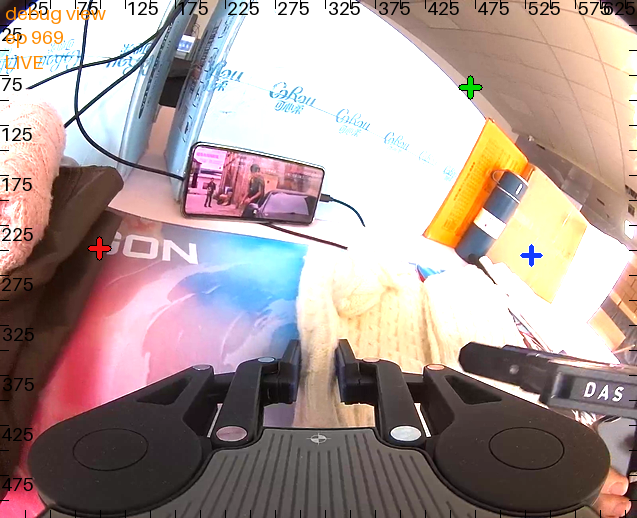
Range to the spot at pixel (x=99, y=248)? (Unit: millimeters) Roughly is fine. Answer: 148 mm
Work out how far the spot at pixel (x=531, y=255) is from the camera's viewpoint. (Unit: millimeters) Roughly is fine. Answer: 648 mm
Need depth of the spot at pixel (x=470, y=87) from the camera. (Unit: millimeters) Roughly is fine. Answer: 3810 mm
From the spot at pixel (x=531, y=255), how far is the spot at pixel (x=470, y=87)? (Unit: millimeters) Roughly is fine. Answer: 4853 mm
